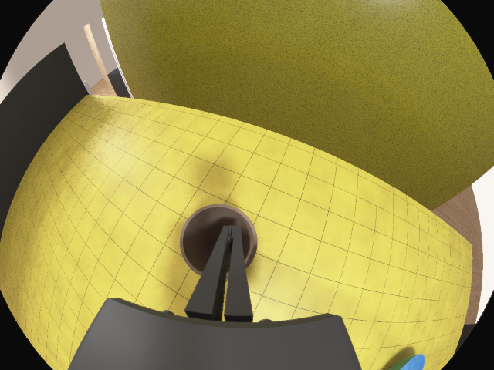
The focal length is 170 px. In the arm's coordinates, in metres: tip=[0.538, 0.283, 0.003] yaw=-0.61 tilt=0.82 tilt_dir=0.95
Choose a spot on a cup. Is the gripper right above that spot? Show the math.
Cup: at (208, 231)
Going straight down, the gripper lands at: (236, 247)
Error right in the image ~ -0.030 m
Error up in the image ~ 0.012 m
Image right, in the arm's axes = (cos(yaw), sin(yaw)) = (cos(-0.61), sin(-0.61)) = (0.820, -0.573)
Image up, in the arm's axes = (-sin(yaw), cos(yaw)) = (0.573, 0.820)
Move = error right * image right + error up * image up = -0.030 * (0.820, -0.573) + 0.012 * (0.573, 0.820) = (-0.018, 0.027) m
Goal = tip + move = (0.538, 0.283) + (-0.018, 0.027) = (0.520, 0.310) m
Distance to move = sqrt((-0.018)**2 + 0.027**2) = 0.032 m
Lined up (within 0.02 m)? 0.032 >= 0.02, so no
